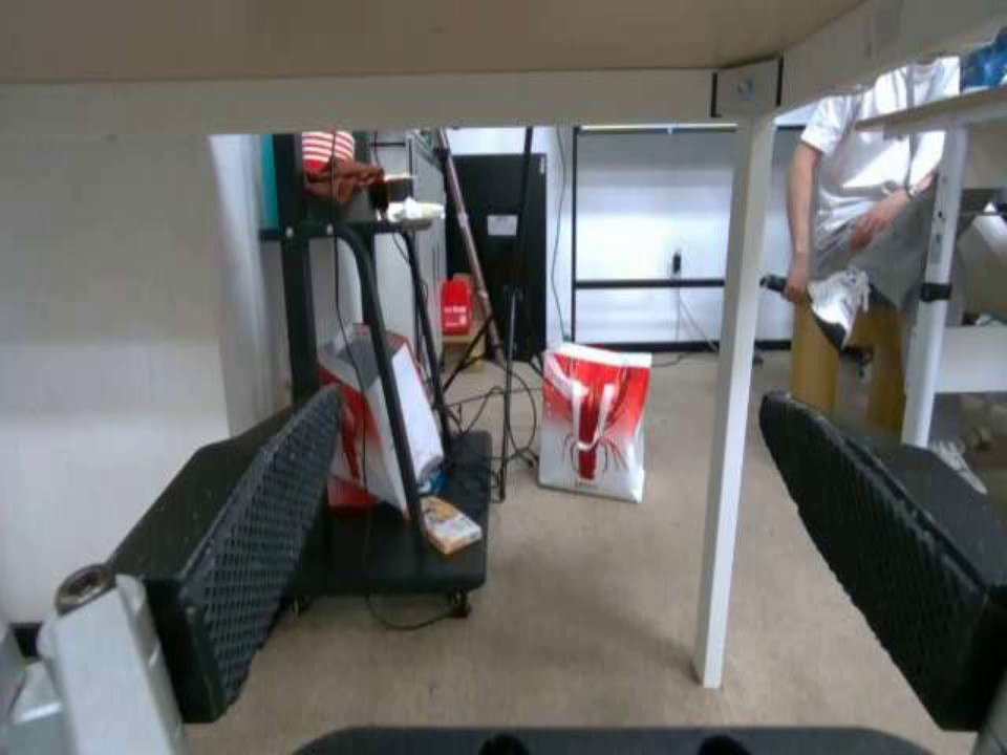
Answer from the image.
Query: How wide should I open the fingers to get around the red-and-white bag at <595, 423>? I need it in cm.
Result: I'd estimate 29.1 cm.
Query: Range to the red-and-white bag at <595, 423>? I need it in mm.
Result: The camera is 1404 mm from the red-and-white bag at <595, 423>.
